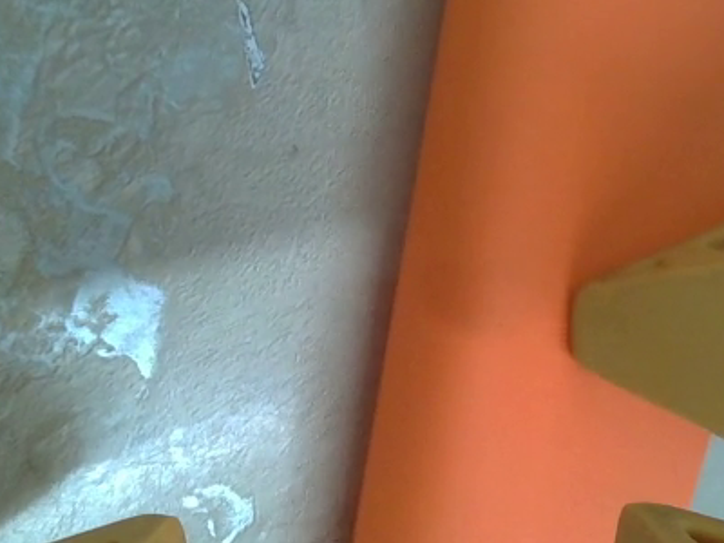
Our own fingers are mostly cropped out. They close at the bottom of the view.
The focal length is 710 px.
right shift needed to reach the small white scuff @ (x=257, y=64)?
no
Please estimate the fingertips' distance from the orange sheet @ (x=600, y=127). Answer in cm. No need to be exact. Number only.
7
After a 1.8 cm push forward along its pointing axis, is the end effector still shy of the small white scuff @ (x=257, y=64)?
yes
